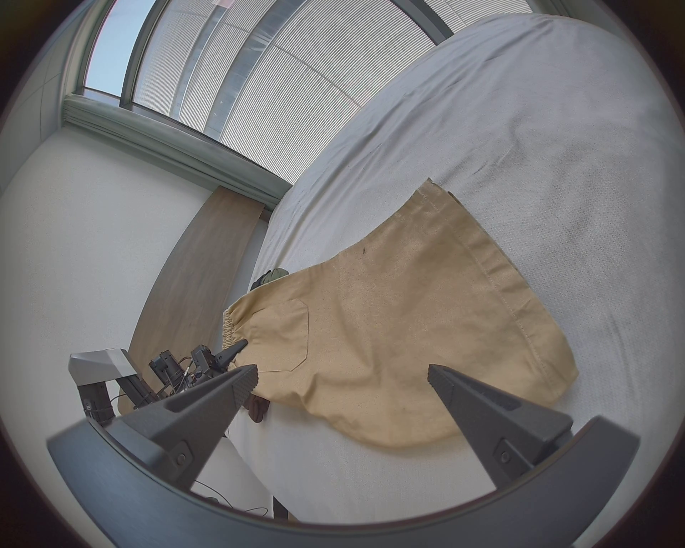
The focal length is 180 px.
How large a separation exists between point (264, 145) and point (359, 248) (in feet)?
4.191

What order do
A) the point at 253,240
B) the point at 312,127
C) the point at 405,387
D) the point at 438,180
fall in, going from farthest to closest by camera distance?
the point at 253,240, the point at 312,127, the point at 438,180, the point at 405,387

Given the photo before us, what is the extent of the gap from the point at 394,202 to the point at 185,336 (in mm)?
1004

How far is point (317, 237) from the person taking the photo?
0.462 meters

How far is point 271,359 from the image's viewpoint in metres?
0.276

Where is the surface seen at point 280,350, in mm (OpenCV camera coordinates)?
(-101, 126, 285)

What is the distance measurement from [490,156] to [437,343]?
22.5 centimetres

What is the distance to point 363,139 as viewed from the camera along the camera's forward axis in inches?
19.43

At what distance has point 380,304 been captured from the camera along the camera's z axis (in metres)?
0.219

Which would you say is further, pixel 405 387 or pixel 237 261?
pixel 237 261

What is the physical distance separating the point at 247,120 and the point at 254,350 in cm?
135.1

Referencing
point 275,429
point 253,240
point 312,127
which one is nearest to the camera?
point 275,429

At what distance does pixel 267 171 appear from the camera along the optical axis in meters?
1.141

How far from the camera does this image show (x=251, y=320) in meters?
0.343

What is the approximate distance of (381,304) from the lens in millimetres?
218

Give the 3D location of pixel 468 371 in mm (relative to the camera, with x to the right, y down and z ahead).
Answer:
(103, 79, 122)

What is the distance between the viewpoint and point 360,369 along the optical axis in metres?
0.196

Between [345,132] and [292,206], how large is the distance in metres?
0.457

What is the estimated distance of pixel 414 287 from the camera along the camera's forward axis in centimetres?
19.5

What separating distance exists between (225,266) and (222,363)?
2.708ft

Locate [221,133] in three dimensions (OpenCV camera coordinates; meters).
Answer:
(-0.857, -1.002, 0.967)

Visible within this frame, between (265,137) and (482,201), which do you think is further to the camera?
(265,137)

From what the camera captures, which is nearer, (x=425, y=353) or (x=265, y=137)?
(x=425, y=353)
